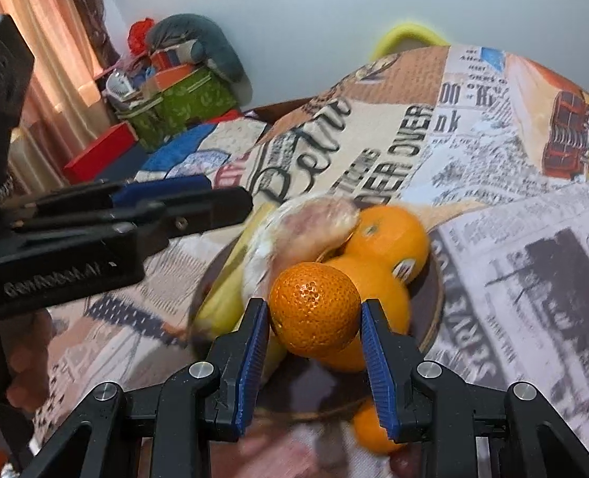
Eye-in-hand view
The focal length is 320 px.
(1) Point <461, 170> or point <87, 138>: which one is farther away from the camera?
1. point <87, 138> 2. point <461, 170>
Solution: 1
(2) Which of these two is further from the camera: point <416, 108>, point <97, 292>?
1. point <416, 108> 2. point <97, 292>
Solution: 1
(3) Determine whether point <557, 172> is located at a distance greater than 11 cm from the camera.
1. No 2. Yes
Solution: 2
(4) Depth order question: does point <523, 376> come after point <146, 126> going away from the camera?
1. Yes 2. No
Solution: 2
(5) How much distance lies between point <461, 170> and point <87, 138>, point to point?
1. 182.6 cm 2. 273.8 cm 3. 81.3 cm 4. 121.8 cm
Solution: 1
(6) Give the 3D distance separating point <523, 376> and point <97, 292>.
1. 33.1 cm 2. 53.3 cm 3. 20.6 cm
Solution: 3
